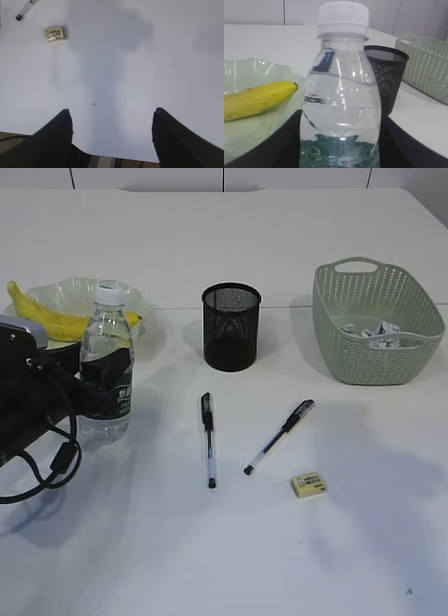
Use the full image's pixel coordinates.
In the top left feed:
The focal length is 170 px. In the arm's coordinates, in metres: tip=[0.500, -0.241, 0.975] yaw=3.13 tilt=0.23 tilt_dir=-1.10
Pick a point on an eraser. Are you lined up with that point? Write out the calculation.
Eraser: pixel (54, 34)
Where the gripper would land: (120, 68)
Gap right in the picture ≈ -0.111 m
Gap up in the picture ≈ 0.057 m
Picture right, in the arm's axes = (cos(yaw), sin(yaw)) = (cos(3.13), sin(3.13)) = (-1.000, 0.012)
Picture up, in the arm's axes = (-sin(yaw), cos(yaw)) = (-0.012, -1.000)
Move = gap right × picture right + gap up × picture up = -0.111 × (-1.000, 0.012) + 0.057 × (-0.012, -1.000) = (0.110, -0.058) m
Target = tip + move = (0.500, -0.241) + (0.110, -0.058) = (0.610, -0.299) m
Length of the move = √(0.110² + (-0.058)²) = 0.124 m
Lined up (within 0.02 m)? 0.124 ≥ 0.02, so no
